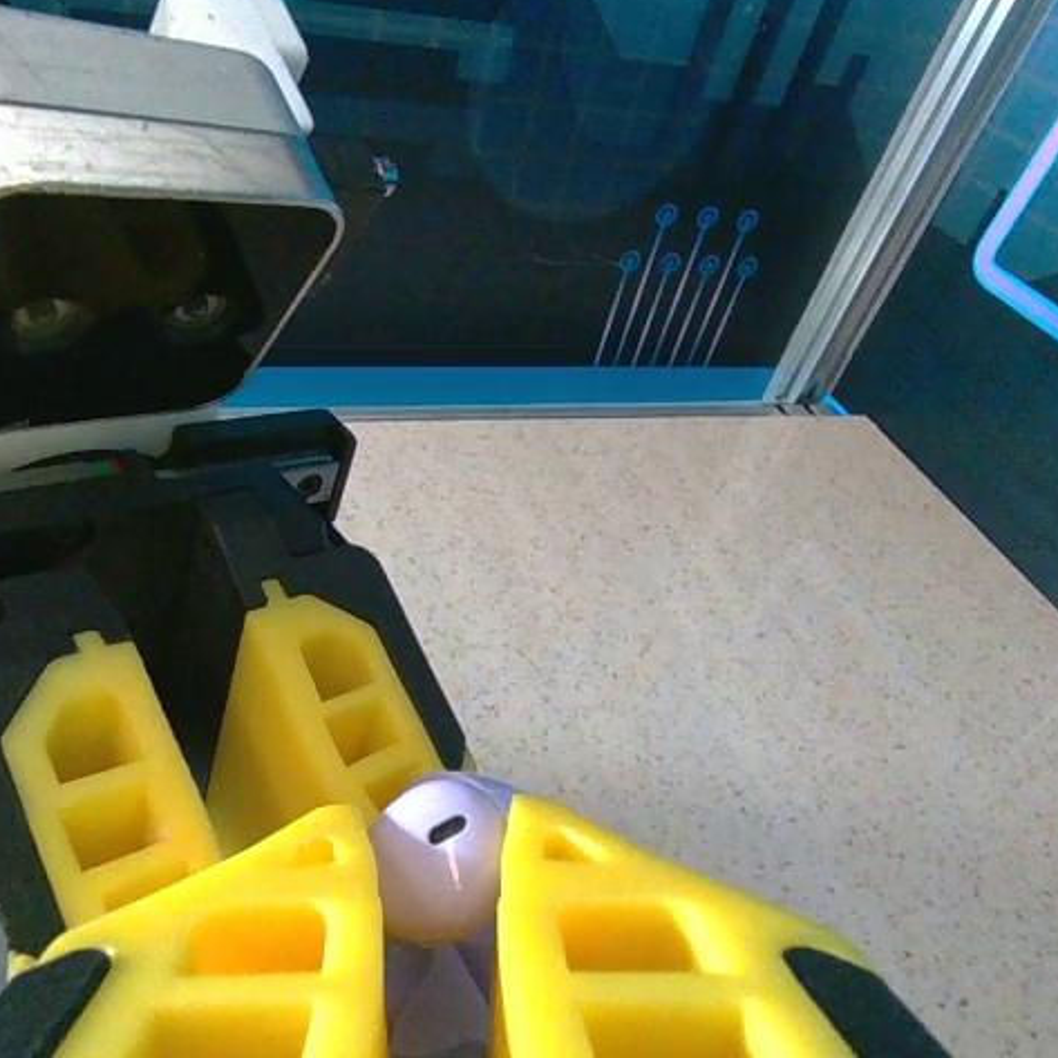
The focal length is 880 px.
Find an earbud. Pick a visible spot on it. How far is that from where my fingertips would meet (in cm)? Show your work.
Where the fingertips would meet: pixel (439, 855), depth ≈ 9.3 cm
Earbud: pixel (435, 839), depth ≈ 8.4 cm
Forward = object depth − fingertip depth = 8.4 − 9.3 = -0.9 cm
Right of the fingertips ≈ -0.1 cm
Down from the fingertips ≈ -0.5 cm
Distance = √(forward² + right² + down²) = √((-0.9)² + (-0.1)² + (-0.5)²) = 1.0 cm
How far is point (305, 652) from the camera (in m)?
0.129
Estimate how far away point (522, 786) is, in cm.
42.6
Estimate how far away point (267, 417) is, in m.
0.161
